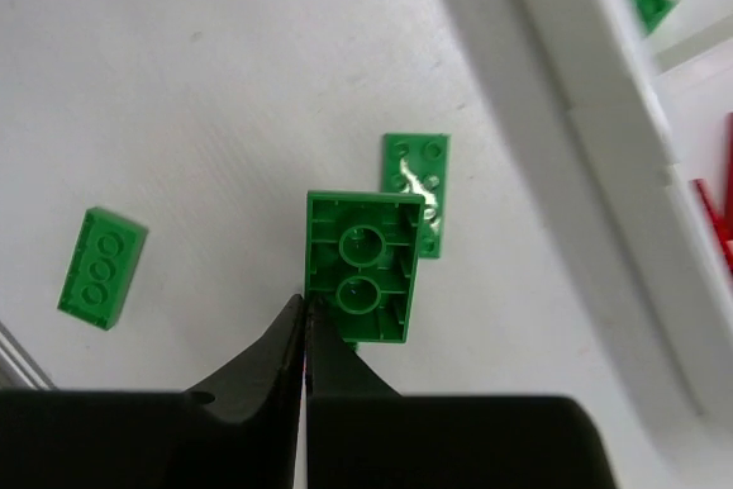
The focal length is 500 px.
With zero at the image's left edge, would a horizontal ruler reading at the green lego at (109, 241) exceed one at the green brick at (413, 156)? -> No
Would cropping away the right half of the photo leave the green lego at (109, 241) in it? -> Yes
